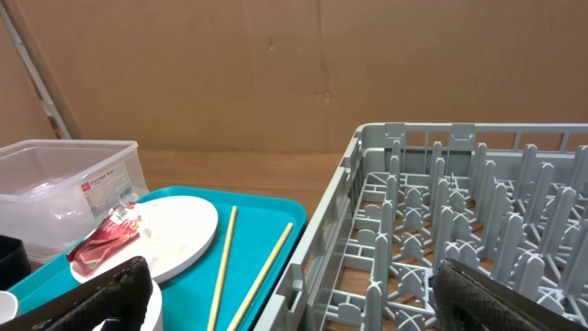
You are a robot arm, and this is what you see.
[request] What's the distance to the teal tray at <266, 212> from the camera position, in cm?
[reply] 45.3 cm.
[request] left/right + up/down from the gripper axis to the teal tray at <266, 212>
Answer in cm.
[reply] 3.9 cm to the left / 18.4 cm down.
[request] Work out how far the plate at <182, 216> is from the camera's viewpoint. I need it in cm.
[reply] 45.5 cm.
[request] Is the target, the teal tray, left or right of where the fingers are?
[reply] Left.
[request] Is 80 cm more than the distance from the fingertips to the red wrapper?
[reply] Yes.
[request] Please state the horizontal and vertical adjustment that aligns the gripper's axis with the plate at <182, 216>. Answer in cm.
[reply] 16.9 cm to the left / 19.0 cm down.
